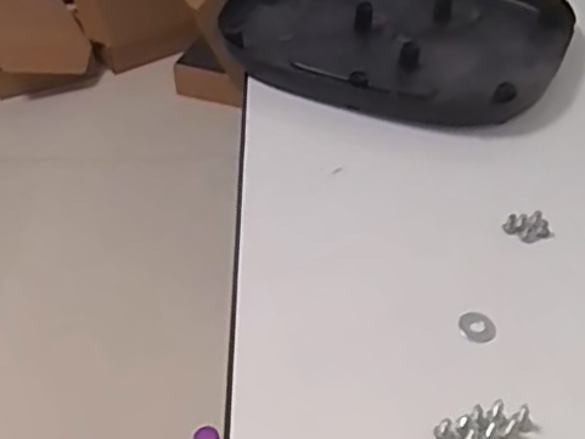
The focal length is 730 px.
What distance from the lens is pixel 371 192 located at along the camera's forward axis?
40.0 cm

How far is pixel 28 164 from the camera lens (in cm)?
159.7

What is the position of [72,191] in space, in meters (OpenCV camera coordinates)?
(-0.490, -0.062, 1.610)

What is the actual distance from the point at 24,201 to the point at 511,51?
1.335 meters

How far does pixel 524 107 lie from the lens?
0.435 metres

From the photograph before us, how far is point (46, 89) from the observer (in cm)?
172.2

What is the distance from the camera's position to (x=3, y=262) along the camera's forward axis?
5.217 ft

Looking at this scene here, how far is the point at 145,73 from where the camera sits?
1786mm

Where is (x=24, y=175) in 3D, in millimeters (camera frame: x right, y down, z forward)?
(-591, -97, 1597)

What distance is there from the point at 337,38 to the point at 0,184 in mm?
1284

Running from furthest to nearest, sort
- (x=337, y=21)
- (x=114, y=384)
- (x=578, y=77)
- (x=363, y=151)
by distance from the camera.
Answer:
(x=114, y=384) → (x=337, y=21) → (x=578, y=77) → (x=363, y=151)

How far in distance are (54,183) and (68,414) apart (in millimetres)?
503

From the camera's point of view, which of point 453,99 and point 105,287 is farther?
point 105,287

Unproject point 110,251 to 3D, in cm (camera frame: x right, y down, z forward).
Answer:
(-40.1, 6.9, 159.2)

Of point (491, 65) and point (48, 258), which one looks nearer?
point (491, 65)

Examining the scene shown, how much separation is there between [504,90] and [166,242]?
120.9cm

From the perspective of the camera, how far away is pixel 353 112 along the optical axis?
440 millimetres

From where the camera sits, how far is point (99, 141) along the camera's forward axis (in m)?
1.622

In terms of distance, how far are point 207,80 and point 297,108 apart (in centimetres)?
124.4

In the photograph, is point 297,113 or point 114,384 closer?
point 297,113

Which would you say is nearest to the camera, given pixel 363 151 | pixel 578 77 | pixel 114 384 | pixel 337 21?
pixel 363 151

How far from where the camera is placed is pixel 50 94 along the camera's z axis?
172.9 cm

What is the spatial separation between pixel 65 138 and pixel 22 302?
376mm
